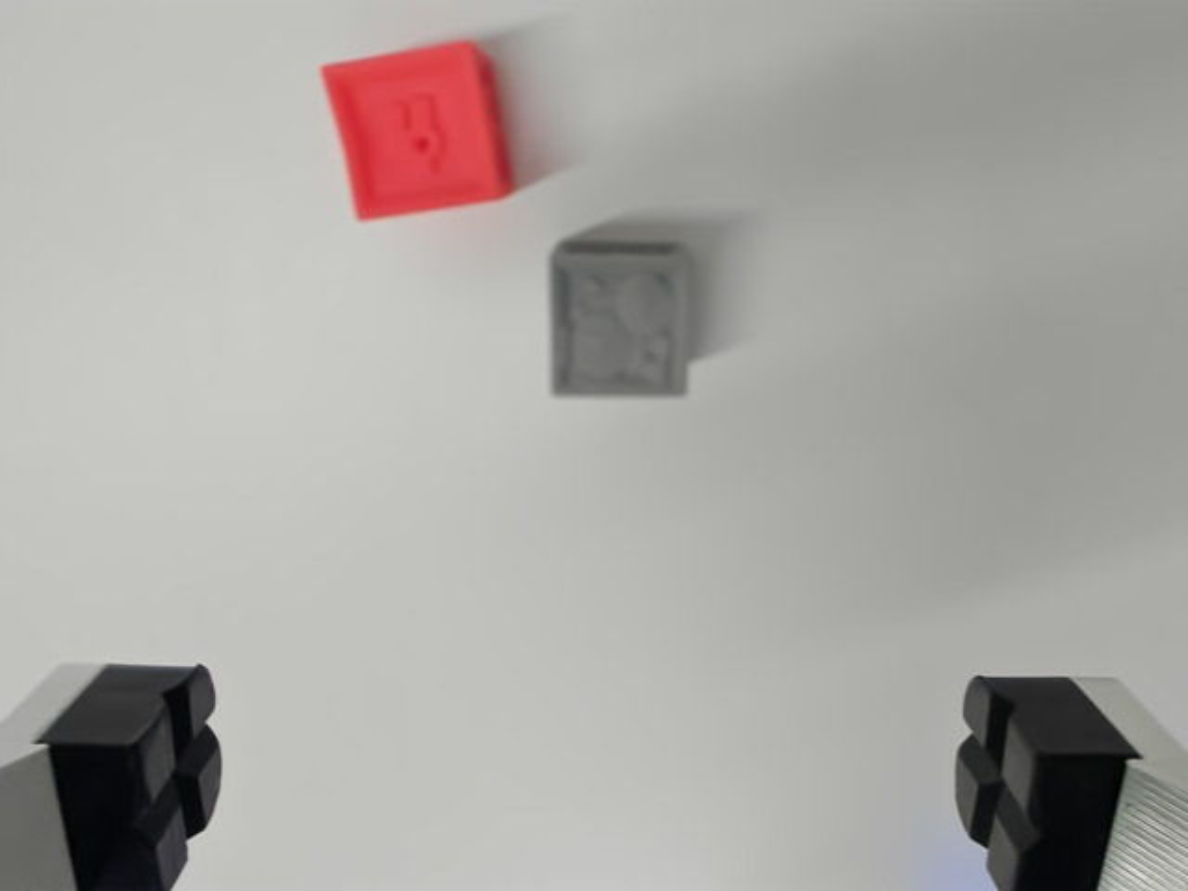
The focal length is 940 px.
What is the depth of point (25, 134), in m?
0.389
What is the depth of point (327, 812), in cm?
48.3
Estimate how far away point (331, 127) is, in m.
0.387
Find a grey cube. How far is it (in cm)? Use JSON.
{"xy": [620, 292], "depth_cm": 35.7}
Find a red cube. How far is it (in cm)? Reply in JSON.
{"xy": [418, 112], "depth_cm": 34.1}
